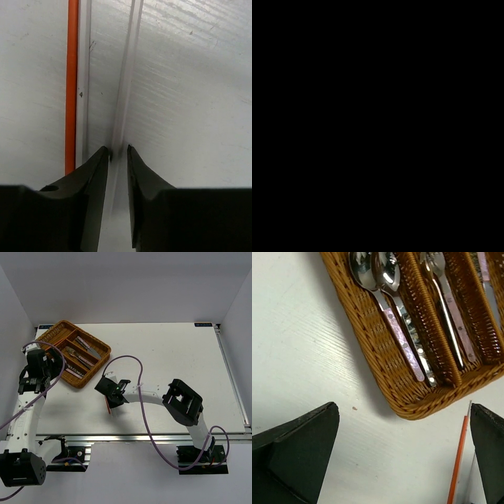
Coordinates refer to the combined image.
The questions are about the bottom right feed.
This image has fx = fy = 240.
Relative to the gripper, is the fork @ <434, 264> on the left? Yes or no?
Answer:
no
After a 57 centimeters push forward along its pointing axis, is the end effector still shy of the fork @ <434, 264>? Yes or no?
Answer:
no
